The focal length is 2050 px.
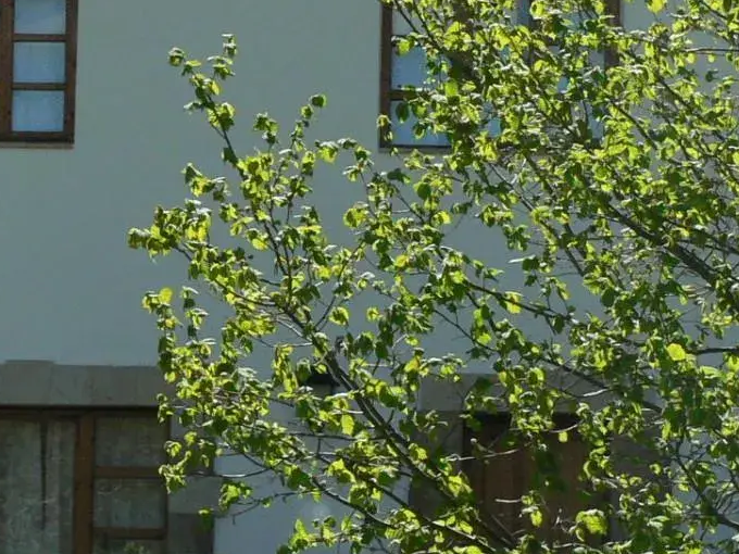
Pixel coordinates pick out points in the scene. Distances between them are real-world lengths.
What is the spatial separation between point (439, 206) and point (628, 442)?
2.63m

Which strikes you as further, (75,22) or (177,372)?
(75,22)

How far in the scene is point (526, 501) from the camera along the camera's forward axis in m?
4.55

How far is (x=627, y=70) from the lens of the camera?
5.04 meters

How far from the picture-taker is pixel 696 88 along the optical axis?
5276mm

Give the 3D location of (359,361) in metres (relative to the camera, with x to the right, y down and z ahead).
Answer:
(-0.02, 0.20, 4.81)

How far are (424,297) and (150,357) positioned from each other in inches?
325

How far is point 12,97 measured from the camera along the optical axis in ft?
43.4

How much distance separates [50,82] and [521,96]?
8697mm

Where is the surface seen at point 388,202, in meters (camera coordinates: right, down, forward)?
(0.05, -0.19, 5.14)

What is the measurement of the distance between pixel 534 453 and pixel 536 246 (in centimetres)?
149

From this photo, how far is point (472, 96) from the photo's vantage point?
489 centimetres

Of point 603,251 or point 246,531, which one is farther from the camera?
point 246,531

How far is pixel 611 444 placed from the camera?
489cm

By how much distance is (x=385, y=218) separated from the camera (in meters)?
4.96

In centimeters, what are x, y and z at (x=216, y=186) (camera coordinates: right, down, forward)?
(-36, -21, 487)

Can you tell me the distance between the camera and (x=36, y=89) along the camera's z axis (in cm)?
1321

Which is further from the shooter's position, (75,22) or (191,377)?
(75,22)

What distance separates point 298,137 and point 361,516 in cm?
94

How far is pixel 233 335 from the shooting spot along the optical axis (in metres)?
4.83

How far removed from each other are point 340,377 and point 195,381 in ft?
1.15
